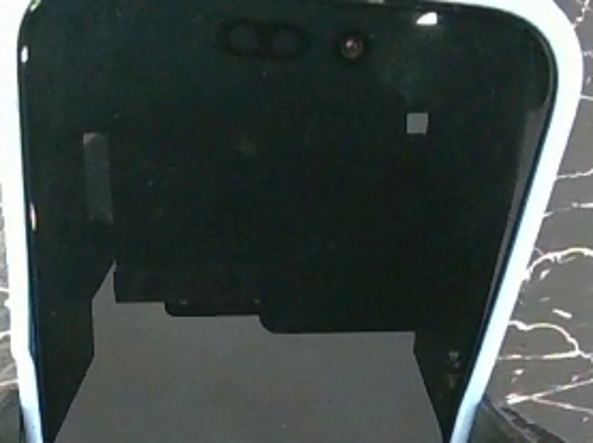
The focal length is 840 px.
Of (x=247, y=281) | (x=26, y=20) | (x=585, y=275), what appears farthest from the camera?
(x=585, y=275)

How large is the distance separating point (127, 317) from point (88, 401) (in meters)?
0.02

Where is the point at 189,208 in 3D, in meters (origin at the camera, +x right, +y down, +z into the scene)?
(-0.015, -0.002, 0.117)

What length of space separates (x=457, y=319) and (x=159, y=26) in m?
0.06

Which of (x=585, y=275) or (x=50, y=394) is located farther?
(x=585, y=275)

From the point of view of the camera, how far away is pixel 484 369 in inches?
5.23

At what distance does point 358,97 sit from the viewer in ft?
0.36

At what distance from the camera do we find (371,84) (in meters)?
0.11

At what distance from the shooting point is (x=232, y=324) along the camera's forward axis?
0.417 ft

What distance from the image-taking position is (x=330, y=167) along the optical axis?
4.53 inches

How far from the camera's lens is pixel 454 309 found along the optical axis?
0.13 metres

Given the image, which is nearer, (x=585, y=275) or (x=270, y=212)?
(x=270, y=212)

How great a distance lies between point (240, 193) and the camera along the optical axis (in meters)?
0.12

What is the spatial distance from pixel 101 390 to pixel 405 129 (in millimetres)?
63

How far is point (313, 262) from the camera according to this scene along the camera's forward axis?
0.12 meters

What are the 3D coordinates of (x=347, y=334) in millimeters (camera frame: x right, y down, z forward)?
(8, 18, 129)

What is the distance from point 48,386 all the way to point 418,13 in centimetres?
7.8

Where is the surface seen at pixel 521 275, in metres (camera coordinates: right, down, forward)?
(0.033, 0.008, 0.124)

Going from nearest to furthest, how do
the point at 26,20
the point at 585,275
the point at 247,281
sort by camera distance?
the point at 26,20
the point at 247,281
the point at 585,275

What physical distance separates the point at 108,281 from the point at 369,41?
50 mm

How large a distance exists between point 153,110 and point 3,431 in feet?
0.17

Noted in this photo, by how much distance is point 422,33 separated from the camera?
0.348ft

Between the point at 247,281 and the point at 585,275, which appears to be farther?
the point at 585,275
